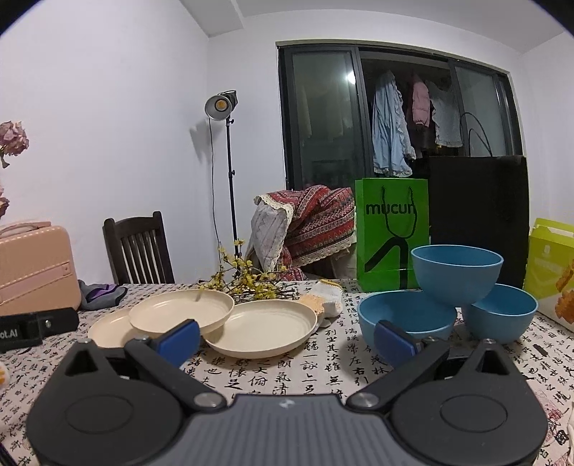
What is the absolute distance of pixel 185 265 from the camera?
1.596 m

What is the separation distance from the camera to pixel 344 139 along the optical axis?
198.8 cm

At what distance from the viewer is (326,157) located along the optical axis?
6.693ft

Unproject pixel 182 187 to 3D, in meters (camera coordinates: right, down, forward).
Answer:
(-0.673, -0.459, 1.573)

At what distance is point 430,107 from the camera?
2.327 metres

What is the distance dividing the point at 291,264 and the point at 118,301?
0.714 m

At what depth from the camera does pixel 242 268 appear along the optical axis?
61.4 centimetres

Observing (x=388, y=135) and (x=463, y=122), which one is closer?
(x=463, y=122)

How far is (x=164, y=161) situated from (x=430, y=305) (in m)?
1.482

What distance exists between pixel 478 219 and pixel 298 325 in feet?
1.546

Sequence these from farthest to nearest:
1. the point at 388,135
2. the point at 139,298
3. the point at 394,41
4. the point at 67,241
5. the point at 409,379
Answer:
the point at 388,135
the point at 394,41
the point at 139,298
the point at 67,241
the point at 409,379

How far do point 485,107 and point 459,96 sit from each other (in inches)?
13.13

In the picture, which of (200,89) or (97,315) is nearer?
(97,315)

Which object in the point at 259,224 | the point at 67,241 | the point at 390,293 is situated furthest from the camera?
the point at 259,224

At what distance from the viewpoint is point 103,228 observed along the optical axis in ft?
2.872

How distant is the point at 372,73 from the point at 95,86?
2617mm

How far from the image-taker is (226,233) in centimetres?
194.3

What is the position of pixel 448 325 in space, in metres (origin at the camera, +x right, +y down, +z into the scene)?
(0.206, 0.085, 0.289)

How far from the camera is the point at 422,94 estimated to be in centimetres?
213.6

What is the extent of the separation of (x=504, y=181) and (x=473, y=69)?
244.9cm

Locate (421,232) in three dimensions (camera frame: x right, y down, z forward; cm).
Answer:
(32.4, -6.4, 58.7)

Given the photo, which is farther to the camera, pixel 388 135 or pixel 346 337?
pixel 388 135

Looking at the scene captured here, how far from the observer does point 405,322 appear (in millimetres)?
412
